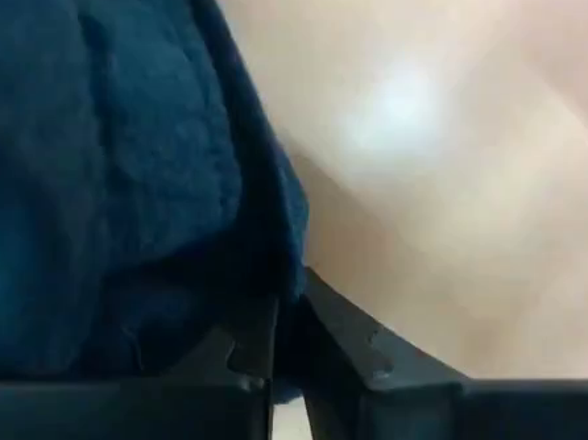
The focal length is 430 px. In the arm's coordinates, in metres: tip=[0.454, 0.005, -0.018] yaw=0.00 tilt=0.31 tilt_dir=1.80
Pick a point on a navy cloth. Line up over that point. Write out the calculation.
Navy cloth: at (268, 287)
Spot straight below the gripper: (288, 293)
Gap right in the image ~ -0.004 m
Gap up in the image ~ 0.004 m
Image right, in the arm's axes = (cos(yaw), sin(yaw)) = (cos(0.00), sin(0.00)) = (1.000, 0.000)
Image up, in the arm's axes = (-sin(yaw), cos(yaw)) = (0.000, 1.000)
Move = gap right * image right + gap up * image up = -0.004 * (1.000, 0.000) + 0.004 * (0.000, 1.000) = (-0.004, 0.004) m
Target = tip + move = (0.454, 0.005) + (-0.004, 0.004) = (0.450, 0.009) m
Length of the move = sqrt((-0.004)**2 + 0.004**2) = 0.006 m
Lined up already (within 0.02 m)? 0.006 < 0.02, so yes
